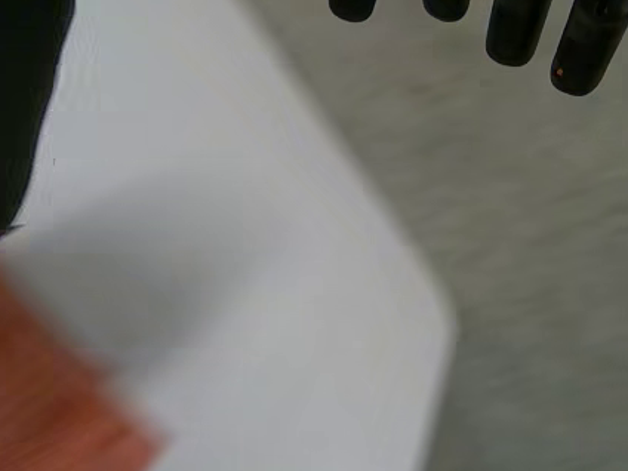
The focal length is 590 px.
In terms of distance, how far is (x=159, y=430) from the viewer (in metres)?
0.304

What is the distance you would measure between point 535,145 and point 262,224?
28.9 cm

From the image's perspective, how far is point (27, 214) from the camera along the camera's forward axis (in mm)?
302

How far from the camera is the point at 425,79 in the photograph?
57.5cm

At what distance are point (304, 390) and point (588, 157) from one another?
1.180 ft

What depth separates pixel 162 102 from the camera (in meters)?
0.436

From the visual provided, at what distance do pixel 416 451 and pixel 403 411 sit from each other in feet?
0.112

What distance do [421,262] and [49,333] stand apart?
0.454 m

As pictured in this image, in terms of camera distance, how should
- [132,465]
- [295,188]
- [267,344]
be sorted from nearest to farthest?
[132,465]
[267,344]
[295,188]

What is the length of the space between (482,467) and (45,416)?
63.8 cm

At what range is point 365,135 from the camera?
0.621 meters

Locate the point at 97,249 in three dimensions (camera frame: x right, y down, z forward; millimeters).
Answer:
(-120, 8, 326)

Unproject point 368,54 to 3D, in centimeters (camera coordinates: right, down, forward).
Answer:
(5.5, -18.3, 58.5)

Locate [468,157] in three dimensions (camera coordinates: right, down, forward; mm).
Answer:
(159, -80, 594)

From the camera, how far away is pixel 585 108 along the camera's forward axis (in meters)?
0.537

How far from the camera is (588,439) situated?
68.4cm

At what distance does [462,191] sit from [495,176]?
1.46 inches

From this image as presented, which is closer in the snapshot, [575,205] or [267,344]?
[267,344]

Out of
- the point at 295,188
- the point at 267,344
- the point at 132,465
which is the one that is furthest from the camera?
the point at 295,188

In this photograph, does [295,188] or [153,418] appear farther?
[295,188]

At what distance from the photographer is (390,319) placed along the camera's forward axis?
56.5 centimetres

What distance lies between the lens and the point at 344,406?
437 millimetres

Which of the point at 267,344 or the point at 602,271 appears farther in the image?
the point at 602,271
